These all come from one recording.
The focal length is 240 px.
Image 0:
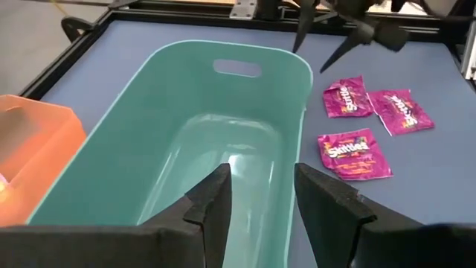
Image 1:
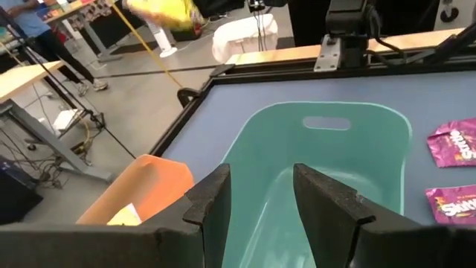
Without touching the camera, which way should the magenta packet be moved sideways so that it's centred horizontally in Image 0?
left
